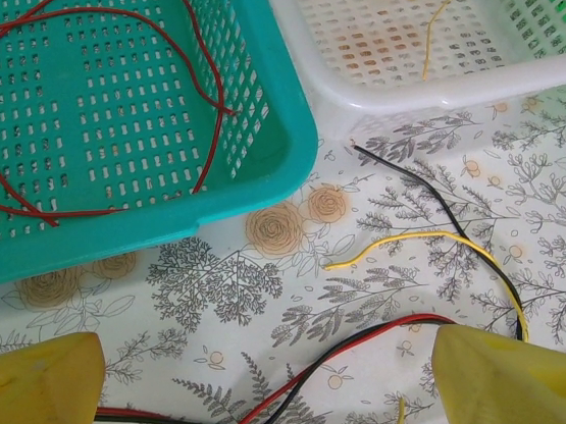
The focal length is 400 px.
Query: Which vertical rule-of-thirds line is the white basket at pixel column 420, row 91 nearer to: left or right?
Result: right
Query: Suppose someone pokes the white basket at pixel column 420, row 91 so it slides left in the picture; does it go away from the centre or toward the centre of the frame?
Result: toward the centre
